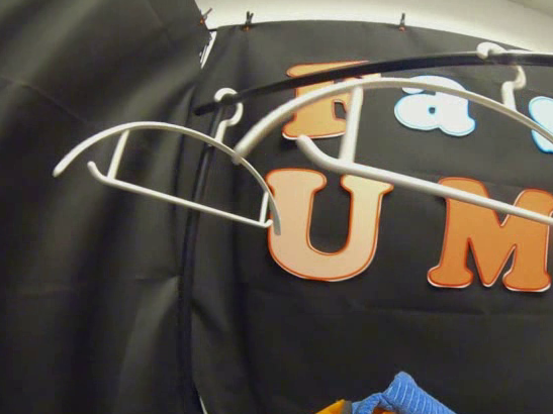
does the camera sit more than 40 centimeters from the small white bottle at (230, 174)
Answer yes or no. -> I can't find the small white bottle in this picture.
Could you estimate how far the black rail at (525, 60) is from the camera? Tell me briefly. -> Looks like 21 centimeters.
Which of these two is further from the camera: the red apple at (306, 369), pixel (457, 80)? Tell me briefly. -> There isn't a red apple in this view.
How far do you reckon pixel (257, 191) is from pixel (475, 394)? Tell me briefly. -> 89 centimeters
